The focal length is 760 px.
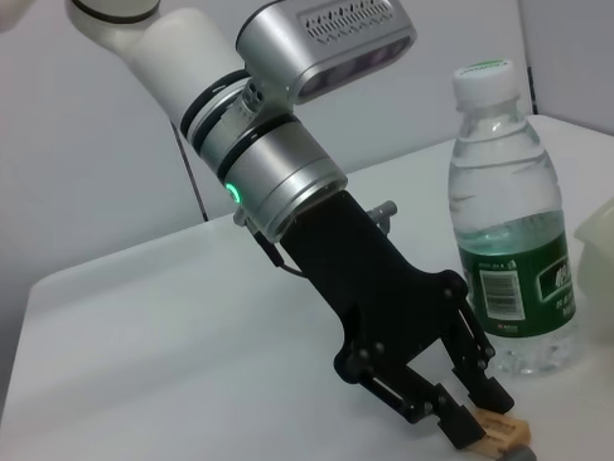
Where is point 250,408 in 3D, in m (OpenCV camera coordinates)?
(-0.036, 0.114, 0.488)

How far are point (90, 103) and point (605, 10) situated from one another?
51.1 cm

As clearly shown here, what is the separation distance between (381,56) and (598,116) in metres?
0.508

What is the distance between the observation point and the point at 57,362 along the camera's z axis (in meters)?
0.621

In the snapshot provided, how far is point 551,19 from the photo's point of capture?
0.814m

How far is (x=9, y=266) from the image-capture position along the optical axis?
82.0 centimetres

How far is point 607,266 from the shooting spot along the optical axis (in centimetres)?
44.4

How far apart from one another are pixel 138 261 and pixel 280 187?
44.8 cm

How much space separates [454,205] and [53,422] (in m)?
0.317

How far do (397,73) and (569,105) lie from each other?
18.8 centimetres

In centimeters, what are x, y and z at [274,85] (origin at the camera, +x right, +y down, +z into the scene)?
(-1.5, -6.6, 34.6)

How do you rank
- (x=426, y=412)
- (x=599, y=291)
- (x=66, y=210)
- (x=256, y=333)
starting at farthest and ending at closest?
(x=66, y=210)
(x=256, y=333)
(x=599, y=291)
(x=426, y=412)

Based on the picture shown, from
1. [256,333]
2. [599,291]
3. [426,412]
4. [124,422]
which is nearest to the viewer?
[426,412]

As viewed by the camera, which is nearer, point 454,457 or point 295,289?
point 454,457

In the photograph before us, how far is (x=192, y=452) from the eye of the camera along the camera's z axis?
0.462 metres

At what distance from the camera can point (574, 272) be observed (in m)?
0.543

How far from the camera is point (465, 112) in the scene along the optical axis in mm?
407

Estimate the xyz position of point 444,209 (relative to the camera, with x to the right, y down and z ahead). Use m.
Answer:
(0.127, -0.019, 0.706)

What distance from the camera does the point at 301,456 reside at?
1.416ft

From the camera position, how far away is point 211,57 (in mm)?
400

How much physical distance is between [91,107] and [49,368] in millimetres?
297
